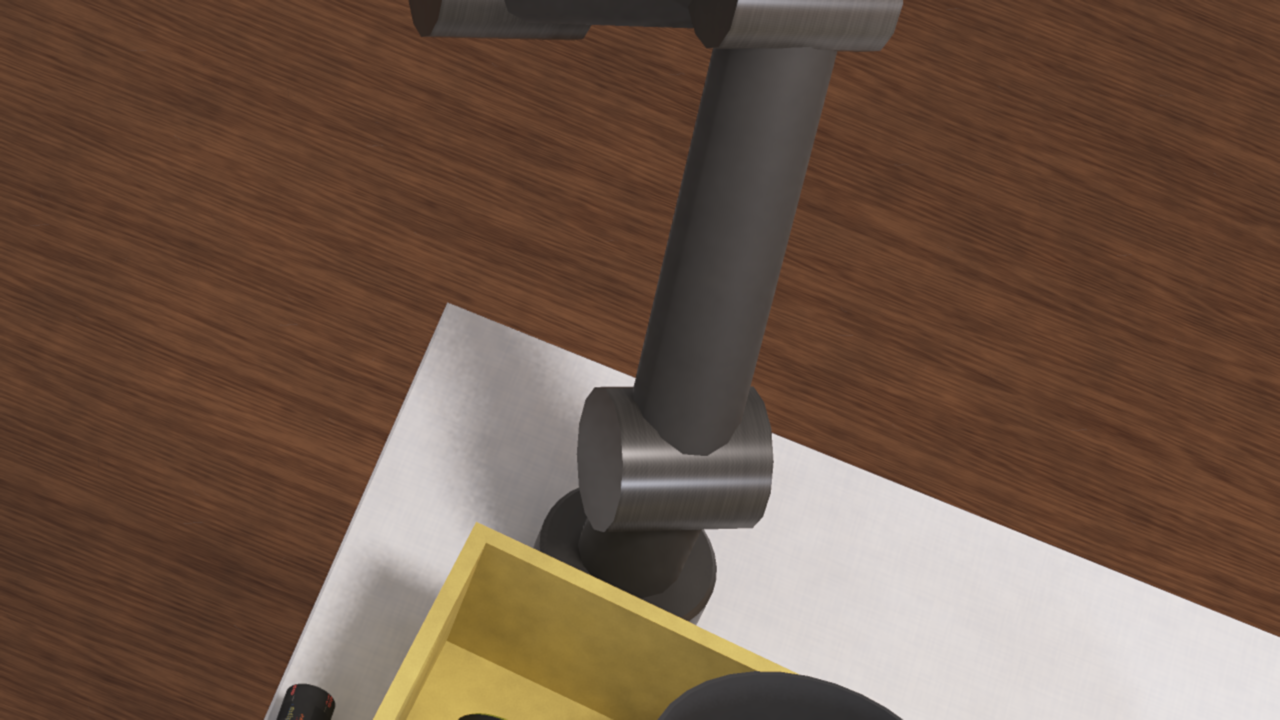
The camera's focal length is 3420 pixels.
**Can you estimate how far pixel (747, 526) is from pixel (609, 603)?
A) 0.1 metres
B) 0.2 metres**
A

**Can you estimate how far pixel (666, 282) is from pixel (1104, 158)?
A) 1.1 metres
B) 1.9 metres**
B

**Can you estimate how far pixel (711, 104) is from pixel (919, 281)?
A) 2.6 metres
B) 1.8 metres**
B

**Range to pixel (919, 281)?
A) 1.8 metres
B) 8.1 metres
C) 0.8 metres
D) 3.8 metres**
D

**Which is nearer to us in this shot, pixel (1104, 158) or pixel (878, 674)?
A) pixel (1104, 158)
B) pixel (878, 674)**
B

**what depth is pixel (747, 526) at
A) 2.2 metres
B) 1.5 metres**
A

